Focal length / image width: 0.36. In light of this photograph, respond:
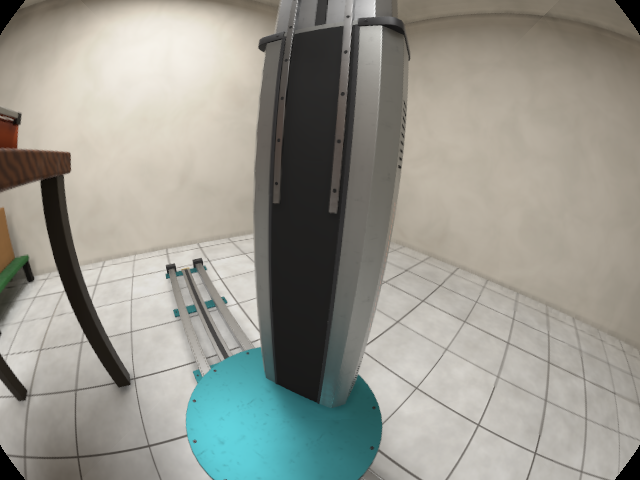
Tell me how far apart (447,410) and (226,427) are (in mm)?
731

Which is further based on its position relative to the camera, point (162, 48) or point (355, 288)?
point (162, 48)

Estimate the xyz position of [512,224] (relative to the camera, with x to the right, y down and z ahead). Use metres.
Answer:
(1.500, -0.121, 1.341)

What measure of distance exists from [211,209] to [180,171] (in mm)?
443

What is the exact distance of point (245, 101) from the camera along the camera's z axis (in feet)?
5.598

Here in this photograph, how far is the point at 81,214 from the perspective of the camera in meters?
1.073

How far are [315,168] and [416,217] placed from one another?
1985 millimetres

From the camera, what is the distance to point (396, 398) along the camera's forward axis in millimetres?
654

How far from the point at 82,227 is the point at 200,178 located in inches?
44.44

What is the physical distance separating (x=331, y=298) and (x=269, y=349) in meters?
0.214

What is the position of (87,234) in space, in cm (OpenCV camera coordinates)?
(-184.2, -4.4, 114.4)

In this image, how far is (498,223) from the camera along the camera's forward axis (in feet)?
4.708

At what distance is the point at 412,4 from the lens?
3.822ft

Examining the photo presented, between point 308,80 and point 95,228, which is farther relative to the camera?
point 95,228

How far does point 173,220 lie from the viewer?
1.649 m

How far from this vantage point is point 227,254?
170.3 centimetres

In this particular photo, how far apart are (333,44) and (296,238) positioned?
0.891ft

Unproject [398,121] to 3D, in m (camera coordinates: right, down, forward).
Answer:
(0.094, -0.142, 0.238)

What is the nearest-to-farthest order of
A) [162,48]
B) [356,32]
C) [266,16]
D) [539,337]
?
[356,32] < [539,337] < [162,48] < [266,16]

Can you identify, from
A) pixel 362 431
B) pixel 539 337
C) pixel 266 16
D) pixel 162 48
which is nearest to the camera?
pixel 362 431

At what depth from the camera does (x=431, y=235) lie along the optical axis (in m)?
1.939

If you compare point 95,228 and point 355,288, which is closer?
point 355,288

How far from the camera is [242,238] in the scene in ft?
6.770
